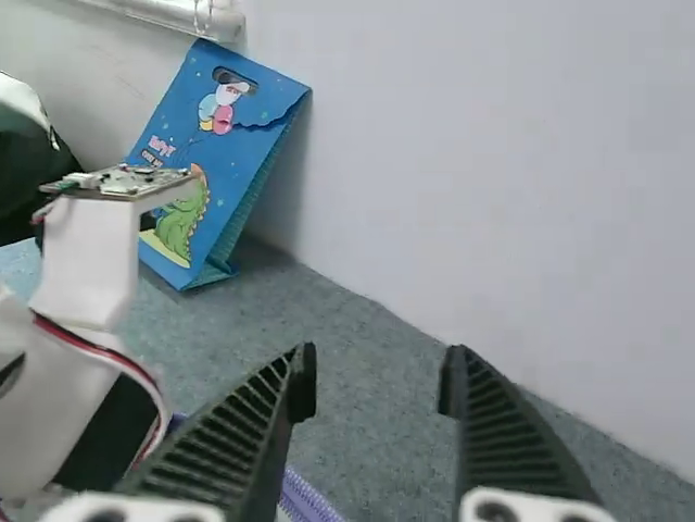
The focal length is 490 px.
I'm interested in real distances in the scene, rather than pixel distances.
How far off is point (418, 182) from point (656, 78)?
0.679 feet

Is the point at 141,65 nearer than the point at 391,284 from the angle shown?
No

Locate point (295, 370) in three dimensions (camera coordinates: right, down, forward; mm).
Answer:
(-11, 27, 119)

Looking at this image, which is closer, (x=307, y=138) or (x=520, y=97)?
(x=520, y=97)

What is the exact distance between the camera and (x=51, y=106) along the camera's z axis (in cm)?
89.0

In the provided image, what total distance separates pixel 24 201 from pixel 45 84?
10.84 inches

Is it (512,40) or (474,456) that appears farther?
(512,40)

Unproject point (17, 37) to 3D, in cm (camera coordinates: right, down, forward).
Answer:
(-57.9, -39.2, 87.9)

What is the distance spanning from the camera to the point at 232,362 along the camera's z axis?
18.33 inches

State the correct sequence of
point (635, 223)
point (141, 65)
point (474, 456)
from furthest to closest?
point (141, 65) > point (635, 223) > point (474, 456)

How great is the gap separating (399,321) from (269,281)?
0.16 m

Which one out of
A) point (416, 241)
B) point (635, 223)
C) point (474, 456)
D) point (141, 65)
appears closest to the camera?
point (474, 456)

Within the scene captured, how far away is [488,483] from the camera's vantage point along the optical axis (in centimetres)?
8.0

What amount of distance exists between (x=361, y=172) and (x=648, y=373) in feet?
1.05

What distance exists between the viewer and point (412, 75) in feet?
1.50

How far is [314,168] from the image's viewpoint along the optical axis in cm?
55.7

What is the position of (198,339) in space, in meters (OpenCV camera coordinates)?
(-0.141, 0.082, 0.486)

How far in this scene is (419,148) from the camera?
0.47 m

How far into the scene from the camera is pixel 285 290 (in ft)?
1.84

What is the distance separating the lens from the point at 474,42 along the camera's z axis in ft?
1.36

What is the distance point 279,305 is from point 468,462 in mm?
464

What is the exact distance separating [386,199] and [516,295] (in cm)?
15.9

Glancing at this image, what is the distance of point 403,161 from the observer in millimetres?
488
